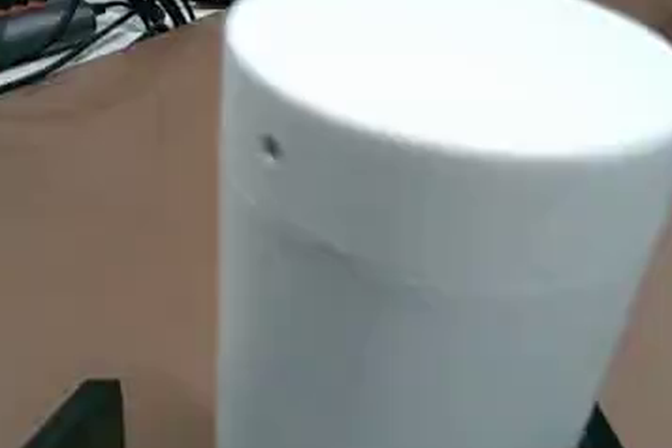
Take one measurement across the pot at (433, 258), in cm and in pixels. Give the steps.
Actual size ≈ 5.3 cm
Edges: (219, 279), (639, 284)
Apparent size = √((639 - 219)² + (284 - 279)²) = 420 px
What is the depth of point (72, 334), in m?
0.276
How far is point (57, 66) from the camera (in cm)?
47.0
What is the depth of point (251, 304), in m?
0.090
